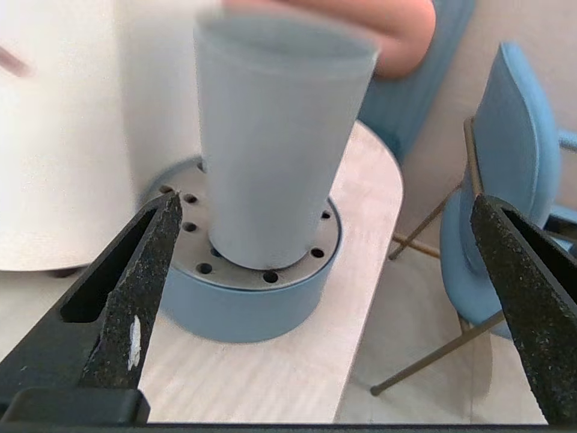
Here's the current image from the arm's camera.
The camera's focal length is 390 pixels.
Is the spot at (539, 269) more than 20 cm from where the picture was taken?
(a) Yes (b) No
b
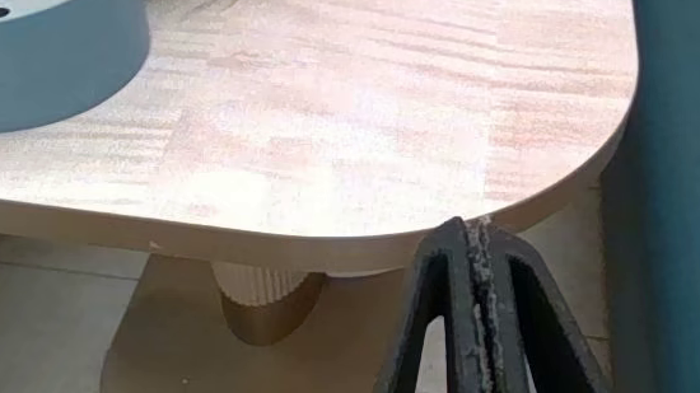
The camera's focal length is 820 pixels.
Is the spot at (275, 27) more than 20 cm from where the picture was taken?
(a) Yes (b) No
a
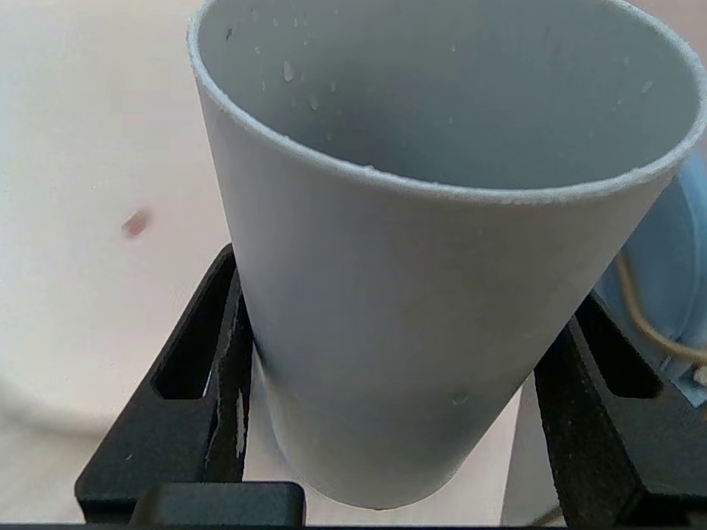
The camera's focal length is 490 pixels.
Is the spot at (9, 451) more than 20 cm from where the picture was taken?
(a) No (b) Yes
b
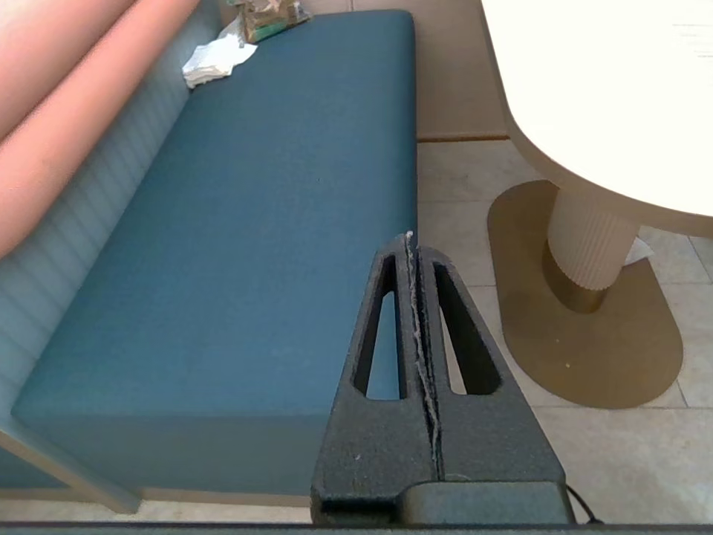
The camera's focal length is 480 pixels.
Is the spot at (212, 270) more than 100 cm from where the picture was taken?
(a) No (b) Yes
a
